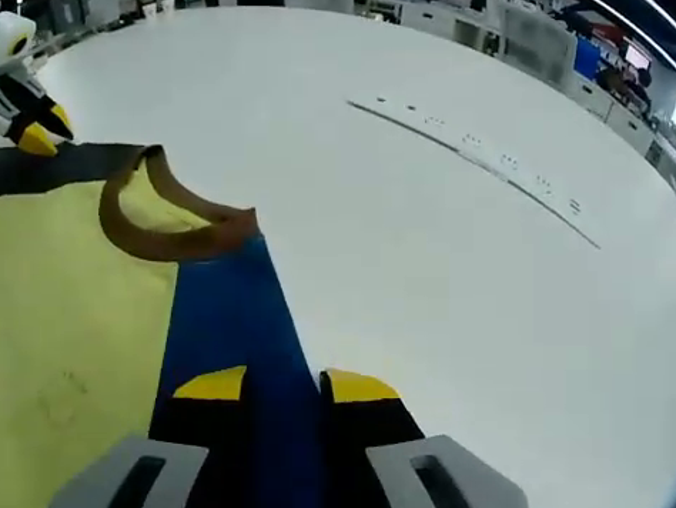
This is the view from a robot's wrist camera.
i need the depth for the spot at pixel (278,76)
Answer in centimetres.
31.6
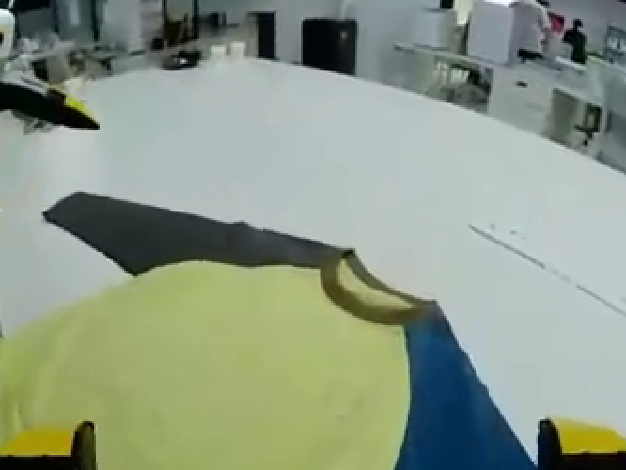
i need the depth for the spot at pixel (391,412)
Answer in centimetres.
28.9
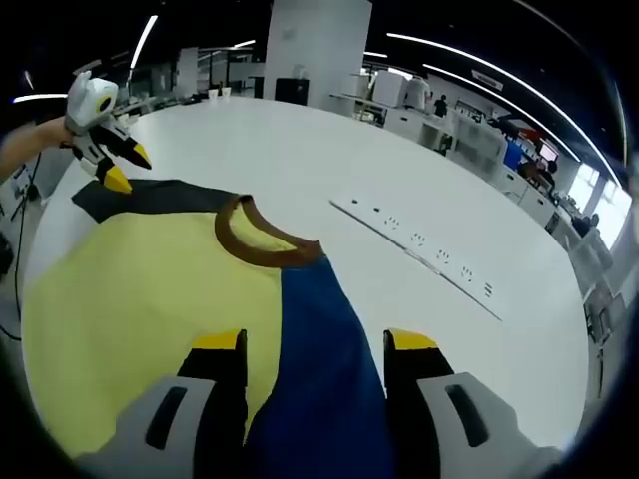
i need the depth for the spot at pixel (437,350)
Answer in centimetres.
7.6
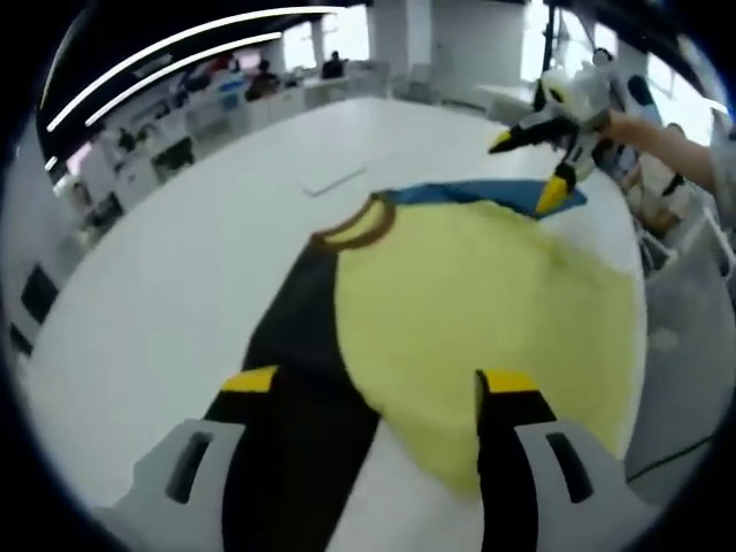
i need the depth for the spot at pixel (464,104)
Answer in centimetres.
386.1
